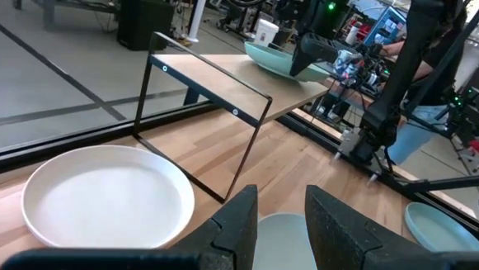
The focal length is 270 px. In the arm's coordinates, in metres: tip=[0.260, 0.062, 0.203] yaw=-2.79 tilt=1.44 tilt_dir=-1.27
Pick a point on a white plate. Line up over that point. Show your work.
White plate: at (109, 198)
Where the gripper would land: below the picture
Gap right in the picture ≈ -0.136 m
Gap up in the picture ≈ 0.183 m
Picture right, in the arm's axes = (cos(yaw), sin(yaw)) = (cos(-2.79), sin(-2.79)) = (-0.939, -0.344)
Picture up, in the arm's axes = (-sin(yaw), cos(yaw)) = (0.344, -0.939)
Move = gap right * picture right + gap up * picture up = -0.136 * (-0.939, -0.344) + 0.183 * (0.344, -0.939) = (0.191, -0.125) m
Target = tip + move = (0.260, 0.062) + (0.191, -0.125) = (0.451, -0.063) m
Length of the move = sqrt(0.191^2 + (-0.125)^2) = 0.228 m
Lined up before the move (within 0.02 m)? 0.228 >= 0.02, so no
